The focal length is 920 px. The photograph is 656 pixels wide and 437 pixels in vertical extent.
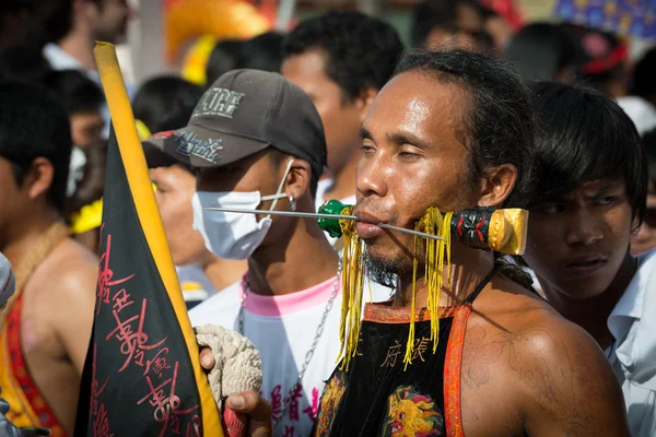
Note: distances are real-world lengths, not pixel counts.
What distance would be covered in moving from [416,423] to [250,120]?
1.58 metres

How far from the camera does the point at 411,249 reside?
251cm

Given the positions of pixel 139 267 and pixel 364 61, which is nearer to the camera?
pixel 139 267

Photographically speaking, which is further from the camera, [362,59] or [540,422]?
[362,59]

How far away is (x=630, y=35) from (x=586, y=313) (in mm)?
6058

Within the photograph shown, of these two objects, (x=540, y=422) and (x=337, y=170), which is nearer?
(x=540, y=422)

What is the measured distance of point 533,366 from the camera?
7.34 ft

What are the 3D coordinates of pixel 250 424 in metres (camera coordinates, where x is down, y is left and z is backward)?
(0.60, 0.22, -2.67)

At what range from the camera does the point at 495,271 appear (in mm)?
2596

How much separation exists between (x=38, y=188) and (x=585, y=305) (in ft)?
8.09

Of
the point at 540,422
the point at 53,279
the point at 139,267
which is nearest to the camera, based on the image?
the point at 540,422

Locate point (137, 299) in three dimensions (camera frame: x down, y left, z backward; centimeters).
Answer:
(23, 55, -262)

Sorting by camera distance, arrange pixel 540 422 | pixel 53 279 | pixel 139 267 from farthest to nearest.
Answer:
pixel 53 279
pixel 139 267
pixel 540 422

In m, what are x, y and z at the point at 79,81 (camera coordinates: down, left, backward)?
(-0.99, 1.80, -6.62)

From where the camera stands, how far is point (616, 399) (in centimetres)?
223

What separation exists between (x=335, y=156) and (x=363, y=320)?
83.7 inches

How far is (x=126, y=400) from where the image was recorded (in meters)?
2.56

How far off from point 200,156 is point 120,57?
6139 millimetres

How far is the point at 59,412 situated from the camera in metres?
3.73

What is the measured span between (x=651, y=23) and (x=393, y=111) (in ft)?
22.1

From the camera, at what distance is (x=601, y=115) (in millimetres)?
3113

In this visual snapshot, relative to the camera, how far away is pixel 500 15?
9.80 metres

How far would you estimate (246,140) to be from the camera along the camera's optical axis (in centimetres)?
348
